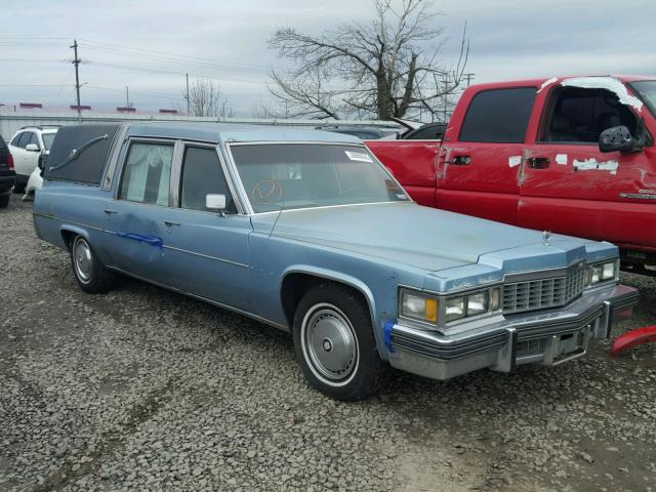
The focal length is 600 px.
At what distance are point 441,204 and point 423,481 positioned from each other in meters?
3.48

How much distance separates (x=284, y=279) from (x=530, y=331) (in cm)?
151

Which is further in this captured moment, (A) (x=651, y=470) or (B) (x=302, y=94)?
(B) (x=302, y=94)

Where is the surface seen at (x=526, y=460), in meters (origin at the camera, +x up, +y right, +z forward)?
(-1.08, 1.00, 3.05)

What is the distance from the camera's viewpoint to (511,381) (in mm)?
4000

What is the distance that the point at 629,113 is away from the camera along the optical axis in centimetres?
494

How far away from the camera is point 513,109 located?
5566mm

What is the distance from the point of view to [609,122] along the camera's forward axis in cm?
511

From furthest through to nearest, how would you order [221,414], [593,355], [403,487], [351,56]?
1. [351,56]
2. [593,355]
3. [221,414]
4. [403,487]

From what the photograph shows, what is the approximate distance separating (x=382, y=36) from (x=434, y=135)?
2195 centimetres

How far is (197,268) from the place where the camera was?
4473mm

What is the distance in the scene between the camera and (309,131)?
505 centimetres

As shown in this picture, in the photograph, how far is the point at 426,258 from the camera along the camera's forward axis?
10.6 ft

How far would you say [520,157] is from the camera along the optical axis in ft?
17.5

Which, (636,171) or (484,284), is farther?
(636,171)

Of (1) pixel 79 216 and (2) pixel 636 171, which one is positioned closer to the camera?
(2) pixel 636 171

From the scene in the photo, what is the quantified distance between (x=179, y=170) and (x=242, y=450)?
7.98 feet

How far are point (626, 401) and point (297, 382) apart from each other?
81.1 inches

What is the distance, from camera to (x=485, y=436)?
3305 millimetres

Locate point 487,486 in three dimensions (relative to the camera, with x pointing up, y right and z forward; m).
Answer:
(-1.13, 0.75, 2.83)

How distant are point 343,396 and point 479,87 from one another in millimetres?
3656

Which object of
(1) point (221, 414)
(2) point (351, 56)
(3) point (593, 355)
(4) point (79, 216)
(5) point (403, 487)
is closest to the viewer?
(5) point (403, 487)

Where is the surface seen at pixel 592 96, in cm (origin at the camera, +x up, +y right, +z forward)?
(128, 227, 518)
